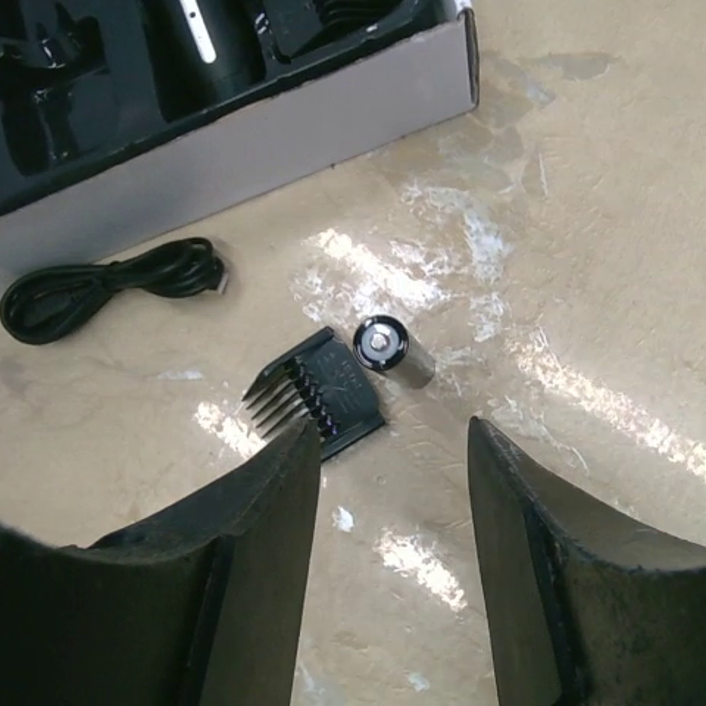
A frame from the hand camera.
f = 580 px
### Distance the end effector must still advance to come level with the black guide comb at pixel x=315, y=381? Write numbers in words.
Sixty-eight millimetres

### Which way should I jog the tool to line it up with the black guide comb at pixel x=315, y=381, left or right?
Left

